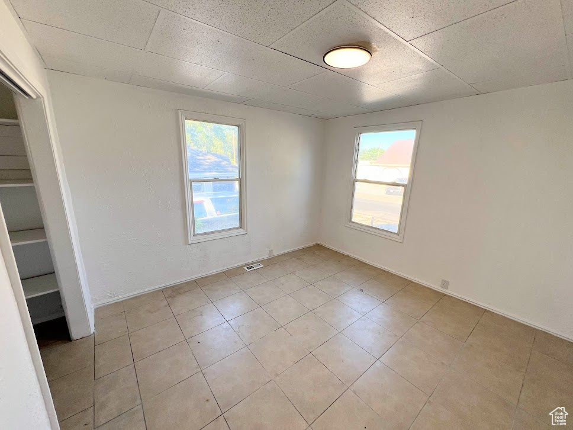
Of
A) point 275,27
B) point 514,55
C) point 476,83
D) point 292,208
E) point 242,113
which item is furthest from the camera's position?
point 292,208

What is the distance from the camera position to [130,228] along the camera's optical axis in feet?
8.54

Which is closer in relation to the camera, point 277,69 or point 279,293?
point 277,69

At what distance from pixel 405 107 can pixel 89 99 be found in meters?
3.65

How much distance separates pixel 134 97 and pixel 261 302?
2661mm

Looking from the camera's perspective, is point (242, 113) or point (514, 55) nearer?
point (514, 55)

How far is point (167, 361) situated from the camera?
1.90 m

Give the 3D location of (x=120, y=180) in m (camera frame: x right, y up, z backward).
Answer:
(-1.80, 0.37, -2.46)

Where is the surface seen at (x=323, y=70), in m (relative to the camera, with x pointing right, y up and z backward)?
(0.31, 1.23, -1.92)

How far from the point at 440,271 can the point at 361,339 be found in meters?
1.60

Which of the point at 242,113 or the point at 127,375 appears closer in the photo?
the point at 127,375

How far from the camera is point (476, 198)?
8.59ft

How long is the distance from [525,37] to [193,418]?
10.4 ft

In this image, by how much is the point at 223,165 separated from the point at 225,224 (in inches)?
34.6

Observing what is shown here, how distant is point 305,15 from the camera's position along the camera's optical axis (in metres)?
1.22

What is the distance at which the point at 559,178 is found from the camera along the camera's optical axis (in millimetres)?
2137

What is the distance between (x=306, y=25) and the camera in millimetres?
1307

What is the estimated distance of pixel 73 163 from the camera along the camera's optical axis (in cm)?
221

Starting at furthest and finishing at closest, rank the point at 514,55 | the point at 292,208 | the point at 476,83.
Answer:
1. the point at 292,208
2. the point at 476,83
3. the point at 514,55

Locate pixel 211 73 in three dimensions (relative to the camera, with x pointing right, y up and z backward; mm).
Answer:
(-683, 1284, -2053)

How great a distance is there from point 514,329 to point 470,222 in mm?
1167

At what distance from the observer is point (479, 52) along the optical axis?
155 cm

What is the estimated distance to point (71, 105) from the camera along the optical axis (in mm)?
2131
